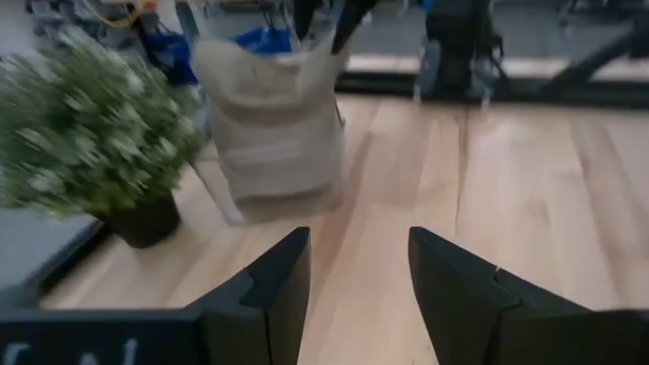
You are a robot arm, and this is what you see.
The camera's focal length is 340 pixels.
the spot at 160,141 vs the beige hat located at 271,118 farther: the beige hat located at 271,118
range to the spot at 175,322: 36 millimeters
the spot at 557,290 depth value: 297 millimeters
